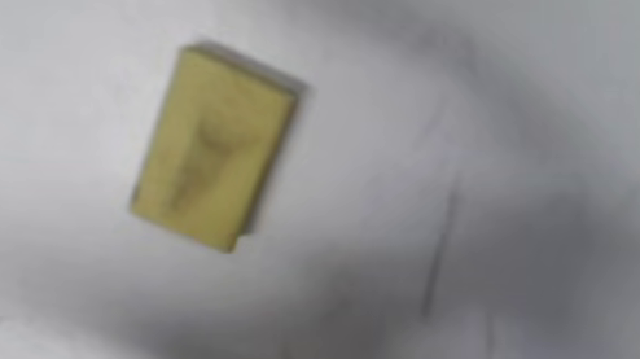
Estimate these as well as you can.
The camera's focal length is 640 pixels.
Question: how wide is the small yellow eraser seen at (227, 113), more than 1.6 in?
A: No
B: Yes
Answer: A

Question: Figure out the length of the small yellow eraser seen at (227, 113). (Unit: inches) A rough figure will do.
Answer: 1 in

